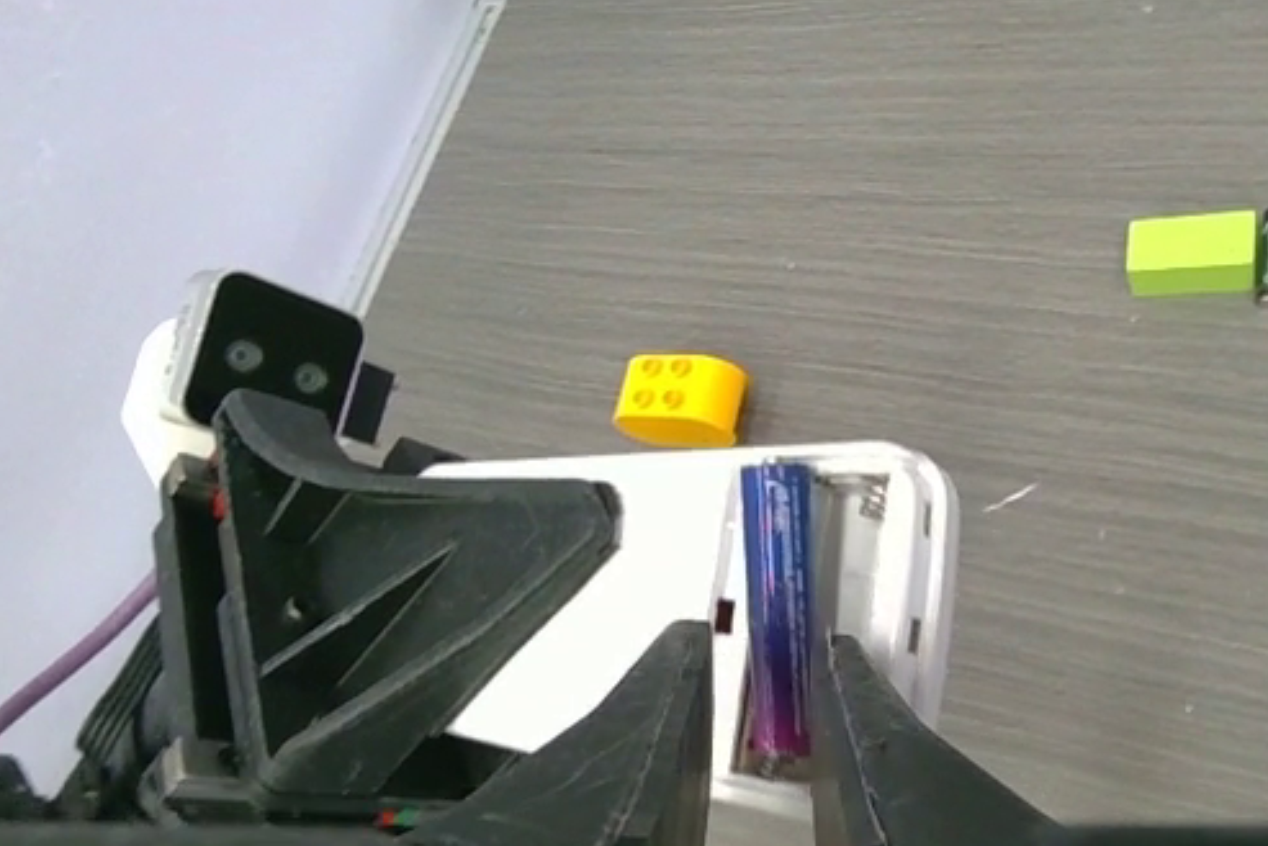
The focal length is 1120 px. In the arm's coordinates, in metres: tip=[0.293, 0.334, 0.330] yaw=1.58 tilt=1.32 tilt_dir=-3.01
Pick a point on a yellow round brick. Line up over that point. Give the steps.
Yellow round brick: at (680, 402)
Going straight down, the gripper lands at: (780, 673)
Offset right in the picture ~ -0.167 m
Offset up in the picture ~ 0.218 m
Picture right, in the arm's axes = (cos(yaw), sin(yaw)) = (cos(1.58), sin(1.58)) = (-0.009, 1.000)
Picture up, in the arm's axes = (-sin(yaw), cos(yaw)) = (-1.000, -0.009)
Move = offset right * picture right + offset up * picture up = -0.167 * (-0.009, 1.000) + 0.218 * (-1.000, -0.009) = (-0.216, -0.169) m
Target = tip + move = (0.293, 0.334) + (-0.216, -0.169) = (0.077, 0.165) m
Length of the move = sqrt((-0.216)**2 + (-0.169)**2) = 0.274 m
Lined up before moving (within 0.02 m)? 0.274 >= 0.02, so no
